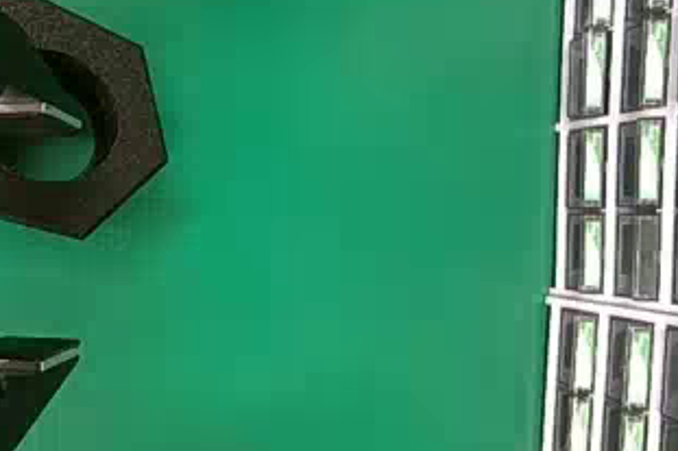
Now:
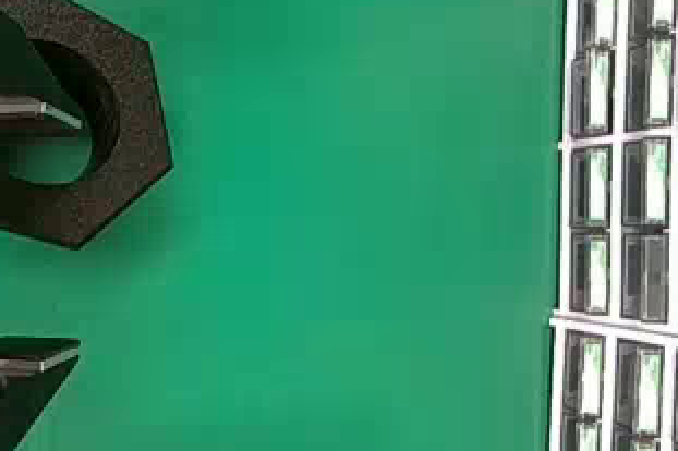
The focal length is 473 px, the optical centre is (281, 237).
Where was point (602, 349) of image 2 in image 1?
[595, 327]
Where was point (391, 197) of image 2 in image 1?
[385, 182]
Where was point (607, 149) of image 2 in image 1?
[602, 130]
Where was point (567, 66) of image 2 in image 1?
[565, 48]
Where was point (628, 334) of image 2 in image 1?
[621, 312]
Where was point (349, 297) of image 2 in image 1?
[345, 278]
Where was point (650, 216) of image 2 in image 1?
[643, 197]
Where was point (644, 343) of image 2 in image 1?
[635, 320]
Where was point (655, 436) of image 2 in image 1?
[644, 409]
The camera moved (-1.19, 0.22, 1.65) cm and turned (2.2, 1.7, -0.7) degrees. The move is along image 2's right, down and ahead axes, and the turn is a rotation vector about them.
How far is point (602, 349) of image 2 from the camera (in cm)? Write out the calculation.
Same point in image 1: (595, 327)
Lens distortion: small
Corrected for the turn = (595, 327) rotated by (-2.2, -1.7, 0.7) degrees = (576, 348)
Parallax in x = 576 − 602 = -26 px
Pixels from centre = 576 − 281 = 295 px
Depth = (focal length × move right − pixels from centre × move ahead) / parallax = (473 × (-1.19) − 295 × 1.65) / (-26) = (-562.87 − 486.75) / (-26) = -1049.62 / (-26) = 40.4 cm
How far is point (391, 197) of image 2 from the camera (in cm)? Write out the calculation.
Same point in image 1: (385, 182)
Lens distortion: small
Corrected for the turn = (385, 182) rotated by (-2.2, -1.7, 0.7) degrees = (371, 202)
Parallax in x = 371 − 391 = -20 px
Pixels from centre = 371 − 281 = 90 px
Depth = (focal length × move right − pixels from centre × move ahead) / parallax = (473 × (-1.19) − 90 × 1.65) / (-20) = (-562.87 − 148.5) / (-20) = -711.37 / (-20) = 35.6 cm
